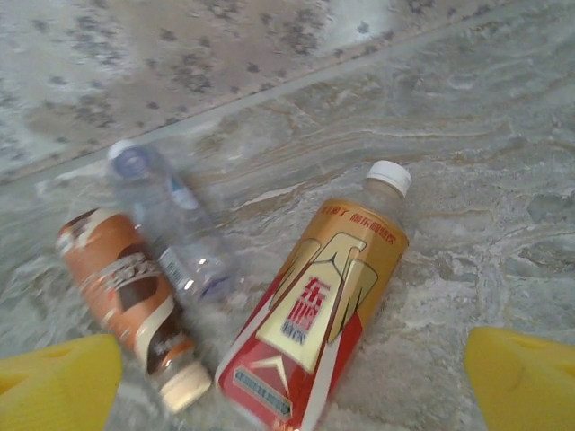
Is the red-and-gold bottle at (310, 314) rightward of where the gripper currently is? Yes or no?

yes

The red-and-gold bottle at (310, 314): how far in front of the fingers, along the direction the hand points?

85 millimetres

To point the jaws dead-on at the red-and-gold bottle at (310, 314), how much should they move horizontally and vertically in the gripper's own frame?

right: 11 millimetres, down: 63 millimetres

